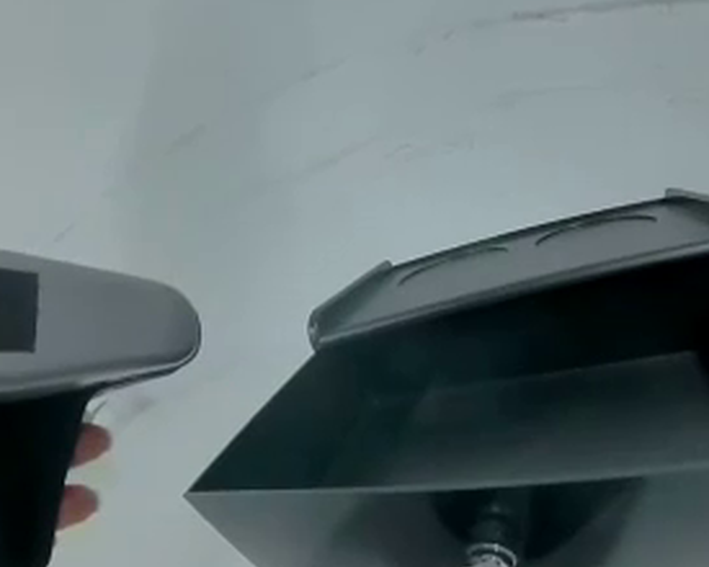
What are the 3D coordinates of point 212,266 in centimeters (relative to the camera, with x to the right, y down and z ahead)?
(-20.2, -2.8, 58.7)

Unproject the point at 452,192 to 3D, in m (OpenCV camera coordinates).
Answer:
(0.119, -0.119, 0.496)

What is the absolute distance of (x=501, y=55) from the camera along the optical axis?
1.477ft

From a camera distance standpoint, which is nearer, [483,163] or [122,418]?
[483,163]

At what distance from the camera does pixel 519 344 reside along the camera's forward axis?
210mm

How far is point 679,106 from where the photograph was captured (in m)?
0.40

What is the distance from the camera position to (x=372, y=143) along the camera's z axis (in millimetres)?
506

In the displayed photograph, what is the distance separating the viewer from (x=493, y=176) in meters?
0.48

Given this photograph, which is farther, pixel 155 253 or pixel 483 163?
pixel 155 253

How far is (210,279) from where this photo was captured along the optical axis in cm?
59.2

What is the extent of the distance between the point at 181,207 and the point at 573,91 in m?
0.54

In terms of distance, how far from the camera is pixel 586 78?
0.43 metres

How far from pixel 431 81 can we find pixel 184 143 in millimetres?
331

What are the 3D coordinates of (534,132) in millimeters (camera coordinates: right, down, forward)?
(211, -199, 459)

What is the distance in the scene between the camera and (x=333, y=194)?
0.53 m

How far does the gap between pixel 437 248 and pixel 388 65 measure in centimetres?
23.7

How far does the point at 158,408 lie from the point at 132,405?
0.208ft

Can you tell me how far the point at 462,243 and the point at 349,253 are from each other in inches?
5.90

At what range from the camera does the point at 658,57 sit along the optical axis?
39.8cm

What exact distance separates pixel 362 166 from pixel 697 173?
0.45 metres
